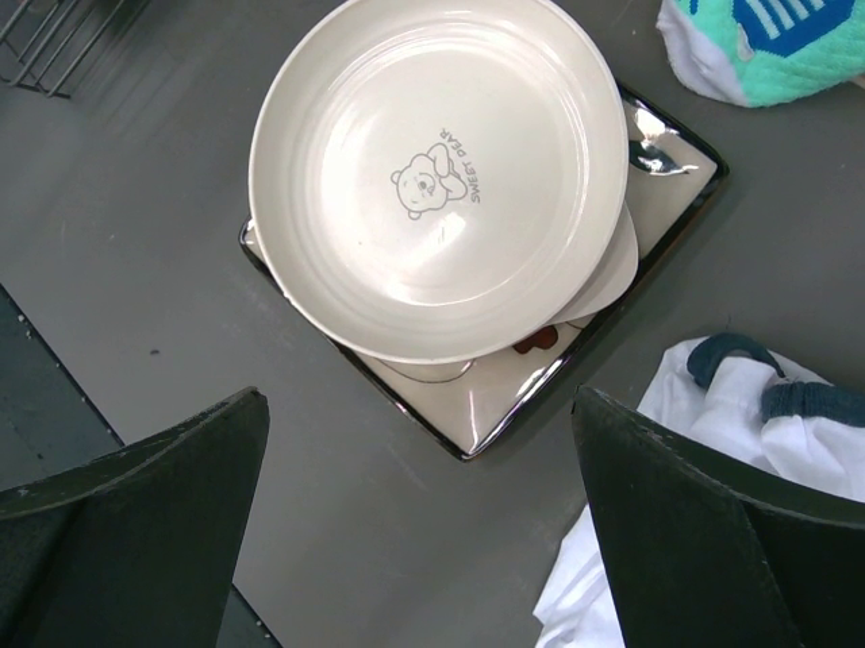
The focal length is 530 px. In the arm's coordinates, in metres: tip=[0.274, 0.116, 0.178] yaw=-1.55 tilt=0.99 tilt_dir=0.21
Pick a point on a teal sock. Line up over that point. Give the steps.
Teal sock: at (746, 53)
Going straight down, the gripper lands at: (496, 389)
Error right in the picture ≈ 0.126 m
Error up in the picture ≈ 0.163 m
Picture right, in the arm's axes = (cos(yaw), sin(yaw)) = (cos(-1.55), sin(-1.55)) = (0.021, -1.000)
Picture up, in the arm's axes = (-sin(yaw), cos(yaw)) = (1.000, 0.021)
Move = error right * picture right + error up * picture up = 0.126 * (0.021, -1.000) + 0.163 * (1.000, 0.021) = (0.166, -0.123) m
Target = tip + move = (0.274, 0.116) + (0.166, -0.123) = (0.440, -0.007) m
Length of the move = sqrt(0.166^2 + (-0.123)^2) = 0.207 m
Lined up before moving (within 0.02 m)? 0.207 >= 0.02, so no
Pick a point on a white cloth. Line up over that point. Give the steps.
White cloth: at (818, 452)
Going straight down, the gripper lands at: (496, 389)
Error right in the picture ≈ 0.136 m
Error up in the picture ≈ -0.022 m
Picture right, in the arm's axes = (cos(yaw), sin(yaw)) = (cos(-1.55), sin(-1.55)) = (0.021, -1.000)
Picture up, in the arm's axes = (-sin(yaw), cos(yaw)) = (1.000, 0.021)
Move = error right * picture right + error up * picture up = 0.136 * (0.021, -1.000) + (-0.022) * (1.000, 0.021) = (-0.019, -0.136) m
Target = tip + move = (0.274, 0.116) + (-0.019, -0.136) = (0.255, -0.020) m
Length of the move = sqrt((-0.019)^2 + (-0.136)^2) = 0.137 m
Lined up before moving (within 0.02 m)? 0.137 >= 0.02, so no
